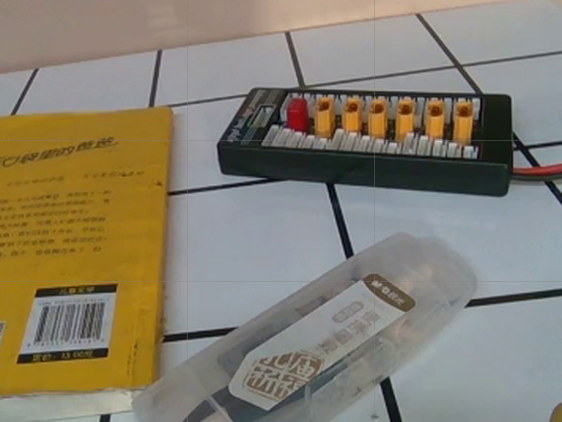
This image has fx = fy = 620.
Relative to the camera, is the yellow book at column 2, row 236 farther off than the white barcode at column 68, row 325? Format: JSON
{"answer": true}

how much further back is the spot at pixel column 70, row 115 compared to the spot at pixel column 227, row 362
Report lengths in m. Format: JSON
{"answer_m": 0.158}

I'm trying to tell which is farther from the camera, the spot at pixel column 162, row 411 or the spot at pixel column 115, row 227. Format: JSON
{"answer": "spot at pixel column 115, row 227"}

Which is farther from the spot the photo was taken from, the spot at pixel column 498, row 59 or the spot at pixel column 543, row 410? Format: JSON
{"answer": "spot at pixel column 498, row 59"}

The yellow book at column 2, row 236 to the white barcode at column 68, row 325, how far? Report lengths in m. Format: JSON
{"answer_m": 0.073}

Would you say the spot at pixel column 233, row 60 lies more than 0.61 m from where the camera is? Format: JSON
{"answer": false}

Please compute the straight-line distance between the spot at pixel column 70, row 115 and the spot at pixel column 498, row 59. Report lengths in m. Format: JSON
{"answer_m": 0.275}

